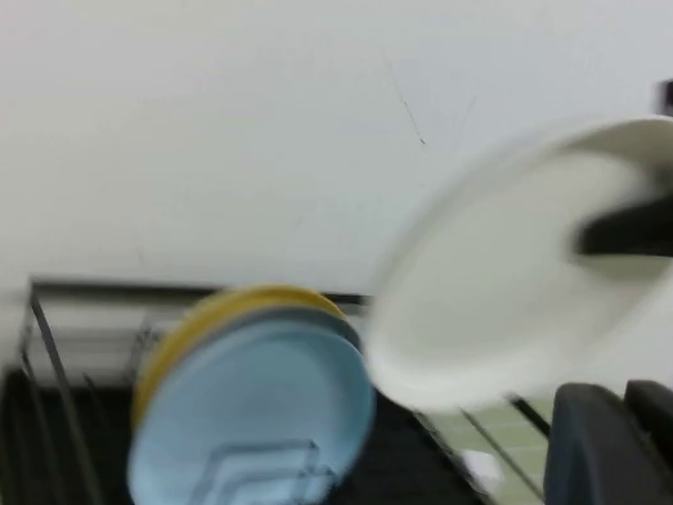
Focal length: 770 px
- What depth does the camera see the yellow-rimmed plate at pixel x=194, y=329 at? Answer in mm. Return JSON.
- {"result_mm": 598}
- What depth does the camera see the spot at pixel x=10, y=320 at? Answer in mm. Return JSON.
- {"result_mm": 678}
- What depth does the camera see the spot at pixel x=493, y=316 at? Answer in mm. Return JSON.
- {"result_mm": 436}
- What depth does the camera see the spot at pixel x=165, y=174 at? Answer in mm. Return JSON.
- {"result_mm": 676}
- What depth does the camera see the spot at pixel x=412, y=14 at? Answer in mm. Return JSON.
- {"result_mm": 690}
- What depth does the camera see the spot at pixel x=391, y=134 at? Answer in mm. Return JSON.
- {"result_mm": 754}
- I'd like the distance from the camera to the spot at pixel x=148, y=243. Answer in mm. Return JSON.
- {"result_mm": 710}
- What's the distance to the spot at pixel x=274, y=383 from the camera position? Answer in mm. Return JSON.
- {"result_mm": 596}
